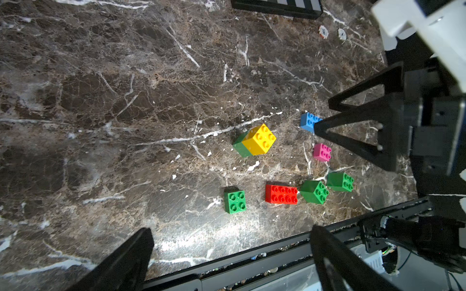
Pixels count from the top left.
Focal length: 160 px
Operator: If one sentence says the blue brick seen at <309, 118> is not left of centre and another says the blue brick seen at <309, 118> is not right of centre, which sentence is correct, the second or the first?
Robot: The first.
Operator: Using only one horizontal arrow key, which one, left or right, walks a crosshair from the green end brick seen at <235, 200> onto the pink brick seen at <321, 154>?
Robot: Right.
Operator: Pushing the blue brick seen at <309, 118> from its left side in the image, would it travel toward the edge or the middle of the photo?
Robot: The edge.
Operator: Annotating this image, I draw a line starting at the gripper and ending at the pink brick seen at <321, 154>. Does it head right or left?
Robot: Right.
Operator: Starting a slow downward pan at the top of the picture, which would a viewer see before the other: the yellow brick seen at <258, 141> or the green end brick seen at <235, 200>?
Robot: The yellow brick.
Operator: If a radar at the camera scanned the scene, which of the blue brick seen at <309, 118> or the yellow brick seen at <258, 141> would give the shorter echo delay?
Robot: The yellow brick.
